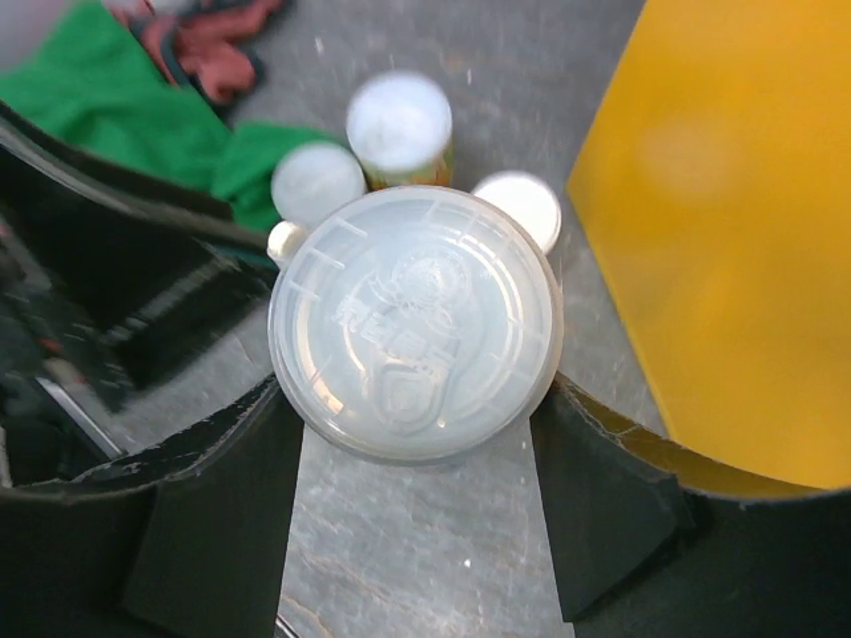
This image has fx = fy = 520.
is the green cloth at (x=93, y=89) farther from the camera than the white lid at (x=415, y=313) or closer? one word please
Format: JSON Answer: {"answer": "farther"}
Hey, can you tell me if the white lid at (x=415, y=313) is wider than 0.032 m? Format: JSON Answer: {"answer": true}
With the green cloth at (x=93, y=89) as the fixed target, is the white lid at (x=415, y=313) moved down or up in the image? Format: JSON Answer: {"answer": "up"}
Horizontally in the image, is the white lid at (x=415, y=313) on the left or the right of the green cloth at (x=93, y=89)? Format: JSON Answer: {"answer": "right"}
